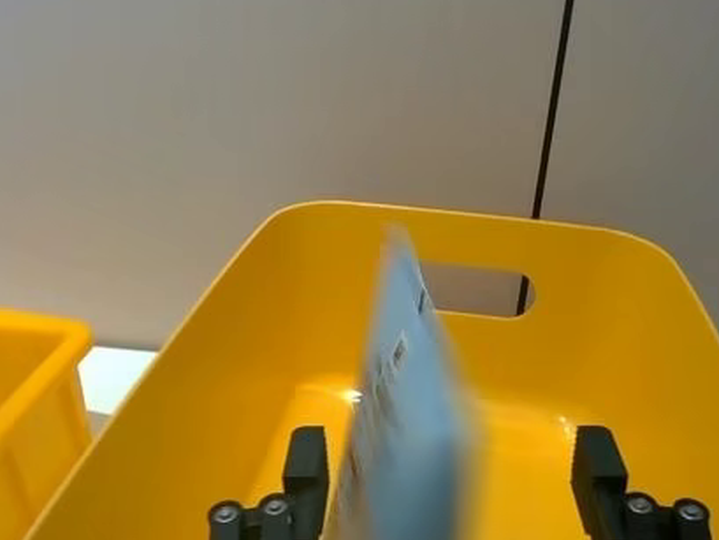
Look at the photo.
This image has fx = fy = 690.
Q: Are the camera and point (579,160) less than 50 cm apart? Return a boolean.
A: True
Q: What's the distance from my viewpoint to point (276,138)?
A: Approximately 37.8 cm.
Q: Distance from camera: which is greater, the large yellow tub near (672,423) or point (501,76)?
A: Point (501,76).
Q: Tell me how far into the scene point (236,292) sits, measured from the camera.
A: Approximately 30.9 cm.
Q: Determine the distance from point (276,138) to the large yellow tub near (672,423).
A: Approximately 24.3 cm.
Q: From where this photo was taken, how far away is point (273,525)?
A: Approximately 14.3 cm.
